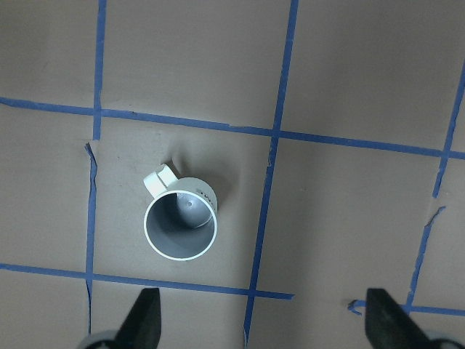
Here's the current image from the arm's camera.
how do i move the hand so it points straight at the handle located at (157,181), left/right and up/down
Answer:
left: 11.1 centimeters, then up: 2.1 centimeters
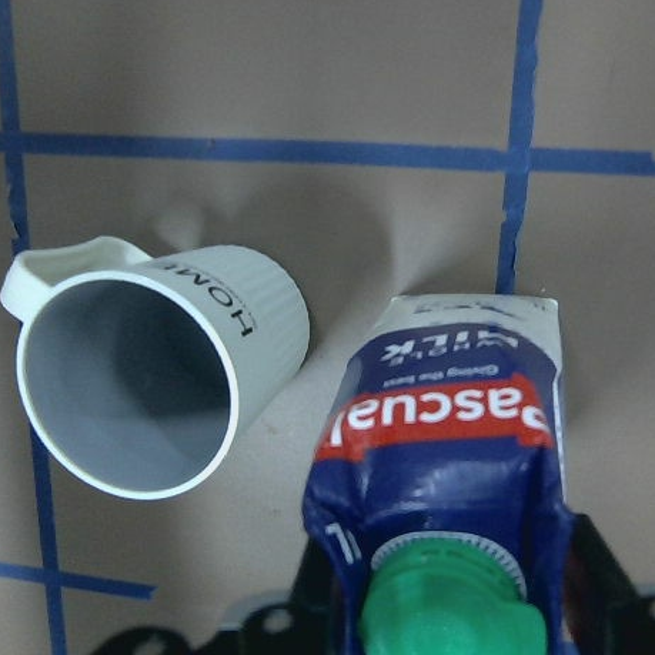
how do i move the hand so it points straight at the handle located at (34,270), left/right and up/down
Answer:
left: 14.7 centimeters, then up: 6.3 centimeters
